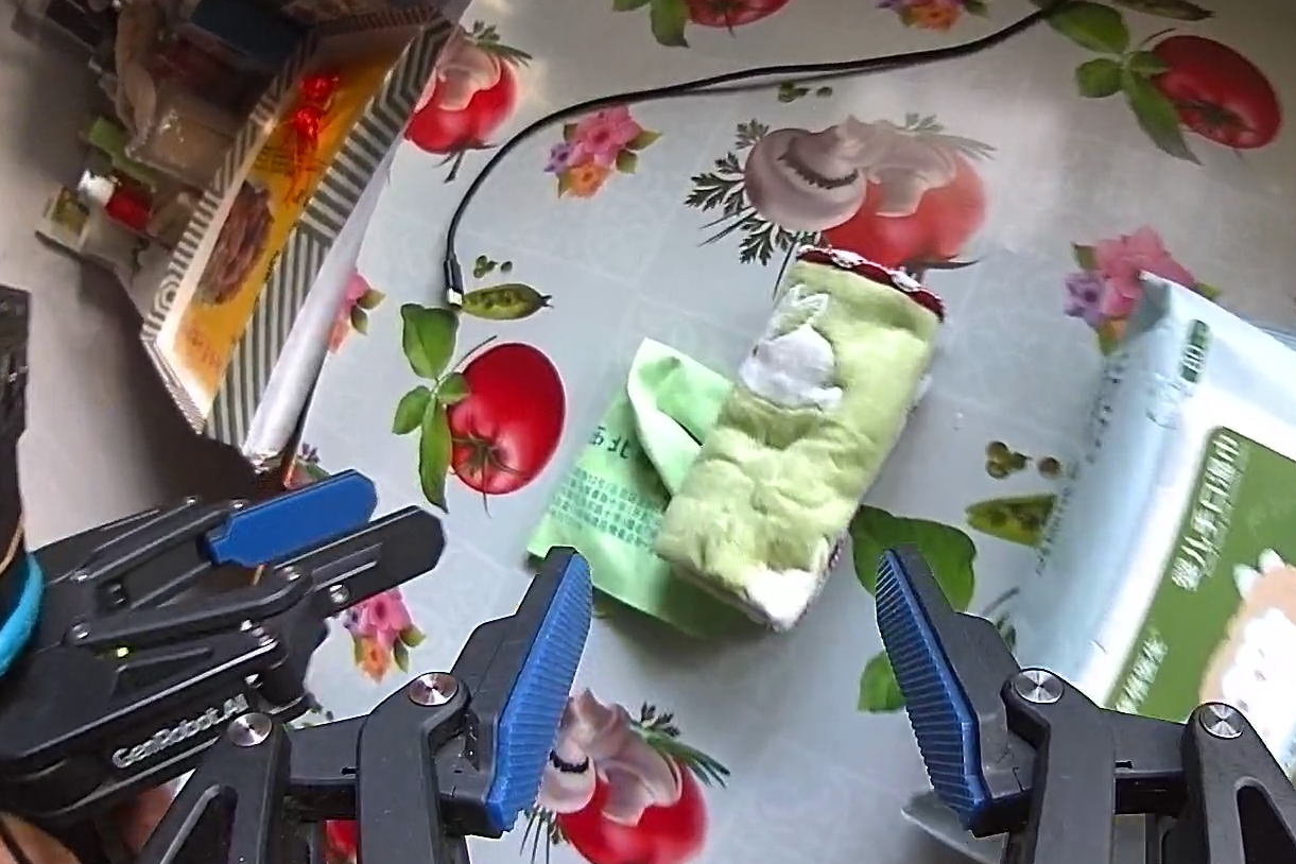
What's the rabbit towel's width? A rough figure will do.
5 cm
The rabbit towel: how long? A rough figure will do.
11 cm
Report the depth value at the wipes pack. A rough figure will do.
12 cm
